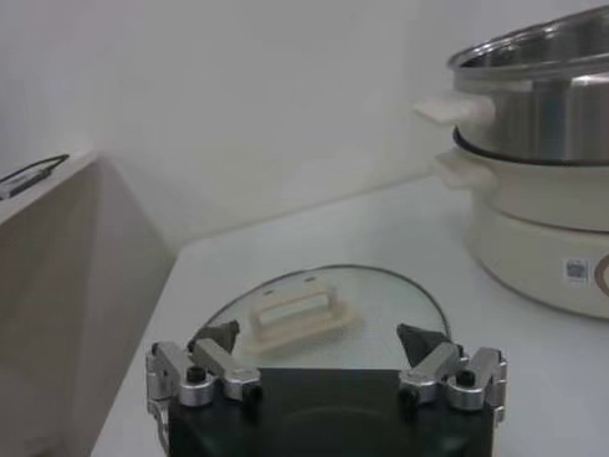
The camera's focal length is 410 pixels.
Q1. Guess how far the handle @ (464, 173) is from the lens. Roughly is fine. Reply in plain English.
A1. In this image, the depth of the handle @ (464, 173) is roughly 15 inches.

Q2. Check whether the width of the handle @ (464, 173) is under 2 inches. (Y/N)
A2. Y

